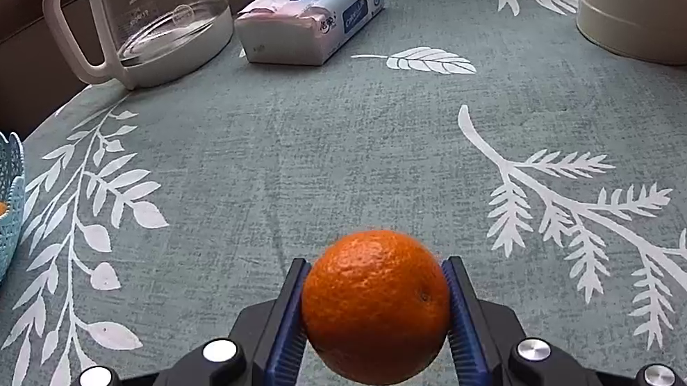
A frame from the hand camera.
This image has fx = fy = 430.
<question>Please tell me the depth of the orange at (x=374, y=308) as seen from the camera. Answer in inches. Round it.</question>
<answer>Close to 4 inches.</answer>
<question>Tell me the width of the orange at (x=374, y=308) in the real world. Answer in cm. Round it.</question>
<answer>4 centimetres or so.</answer>
